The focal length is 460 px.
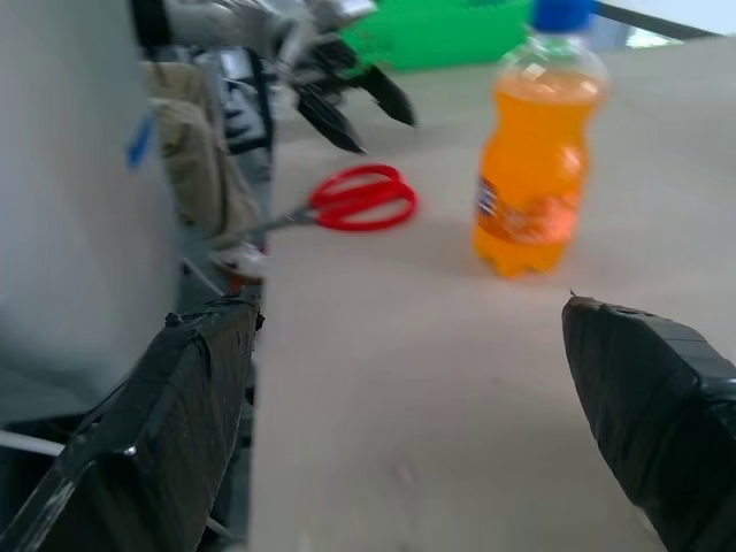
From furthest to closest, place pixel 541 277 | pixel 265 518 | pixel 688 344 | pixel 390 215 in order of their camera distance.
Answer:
pixel 390 215 > pixel 541 277 > pixel 265 518 > pixel 688 344

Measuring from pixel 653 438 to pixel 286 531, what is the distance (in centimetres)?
15.1

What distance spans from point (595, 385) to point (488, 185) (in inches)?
7.65

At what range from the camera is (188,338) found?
0.071 meters

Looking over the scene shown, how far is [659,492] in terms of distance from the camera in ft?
0.224

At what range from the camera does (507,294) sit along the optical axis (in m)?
0.268

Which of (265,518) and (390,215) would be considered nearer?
(265,518)

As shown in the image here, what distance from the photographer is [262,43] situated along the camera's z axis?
43.6 cm

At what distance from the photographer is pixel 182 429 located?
0.063m

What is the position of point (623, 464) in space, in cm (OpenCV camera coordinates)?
(4.5, 3.2, 7.7)

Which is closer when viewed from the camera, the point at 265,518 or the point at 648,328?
the point at 648,328

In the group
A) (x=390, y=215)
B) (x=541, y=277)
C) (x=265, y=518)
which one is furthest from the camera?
(x=390, y=215)

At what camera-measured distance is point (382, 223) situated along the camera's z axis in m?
0.334

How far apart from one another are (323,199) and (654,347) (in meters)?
0.316

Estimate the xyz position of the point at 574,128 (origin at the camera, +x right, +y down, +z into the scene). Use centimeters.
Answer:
(11.1, -7.7, 23.6)

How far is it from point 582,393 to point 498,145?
19.0 centimetres

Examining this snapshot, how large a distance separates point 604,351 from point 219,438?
70mm

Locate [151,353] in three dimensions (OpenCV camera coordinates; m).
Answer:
(-0.032, 0.012, 0.068)

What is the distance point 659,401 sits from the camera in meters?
0.068

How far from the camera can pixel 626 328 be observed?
7.7 cm

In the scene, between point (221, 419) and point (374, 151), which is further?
point (374, 151)

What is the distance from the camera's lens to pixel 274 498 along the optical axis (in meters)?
0.188

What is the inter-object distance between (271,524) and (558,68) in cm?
24.8
